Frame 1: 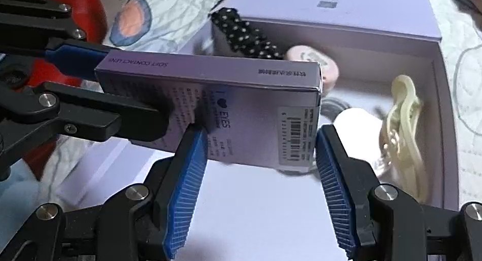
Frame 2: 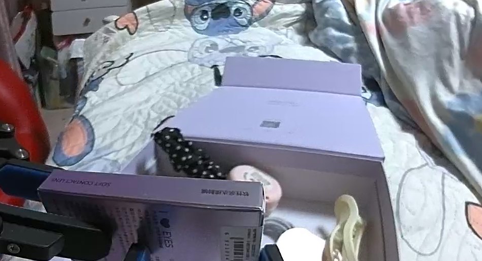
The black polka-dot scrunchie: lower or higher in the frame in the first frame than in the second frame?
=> Higher.
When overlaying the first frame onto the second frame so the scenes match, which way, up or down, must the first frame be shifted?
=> Down.
